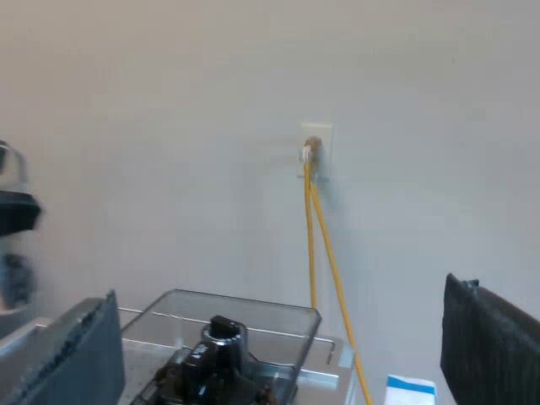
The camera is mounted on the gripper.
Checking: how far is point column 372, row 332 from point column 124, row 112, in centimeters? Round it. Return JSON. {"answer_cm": 77}
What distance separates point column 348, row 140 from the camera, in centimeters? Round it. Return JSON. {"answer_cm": 109}
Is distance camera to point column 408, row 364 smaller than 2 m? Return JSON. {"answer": true}
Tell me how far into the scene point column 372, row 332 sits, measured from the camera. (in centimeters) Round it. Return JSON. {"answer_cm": 119}
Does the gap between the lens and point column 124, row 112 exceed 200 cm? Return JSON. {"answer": false}
